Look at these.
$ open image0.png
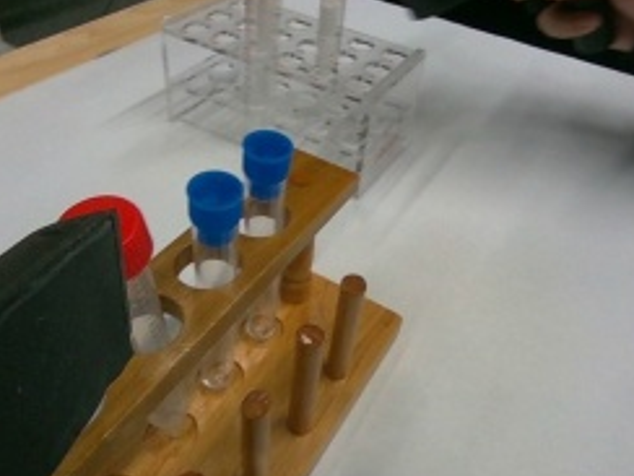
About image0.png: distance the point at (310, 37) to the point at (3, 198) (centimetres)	21.1
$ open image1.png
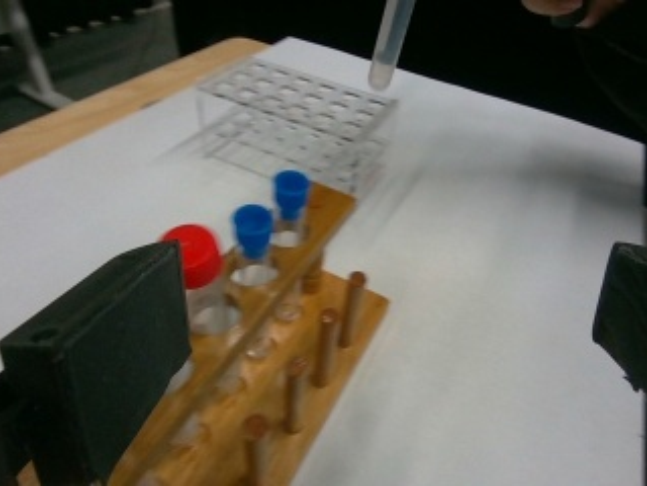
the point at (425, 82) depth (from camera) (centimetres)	58.2
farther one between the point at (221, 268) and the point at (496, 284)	point at (496, 284)
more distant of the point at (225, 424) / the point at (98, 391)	point at (225, 424)
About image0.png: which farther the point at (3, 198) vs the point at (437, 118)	point at (437, 118)
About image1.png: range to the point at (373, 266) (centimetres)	33.0
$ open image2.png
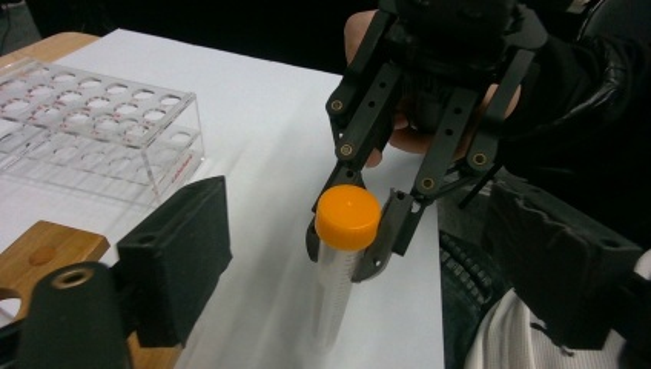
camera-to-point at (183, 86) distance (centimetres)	42.8
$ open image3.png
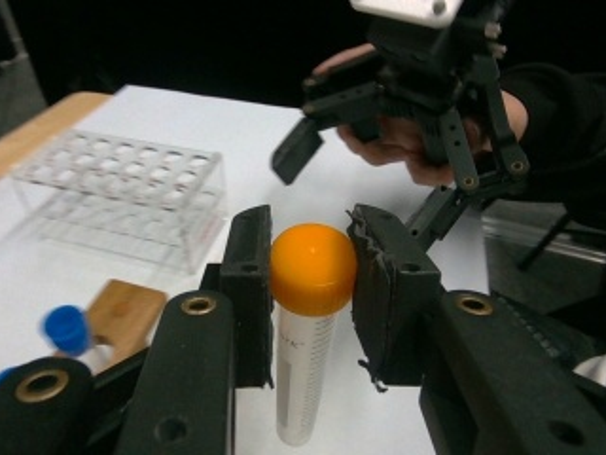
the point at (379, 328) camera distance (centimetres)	7.9
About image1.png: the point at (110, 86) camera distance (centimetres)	187.6
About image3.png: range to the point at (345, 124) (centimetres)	26.6
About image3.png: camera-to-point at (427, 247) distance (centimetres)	21.0
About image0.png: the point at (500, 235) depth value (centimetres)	34.0
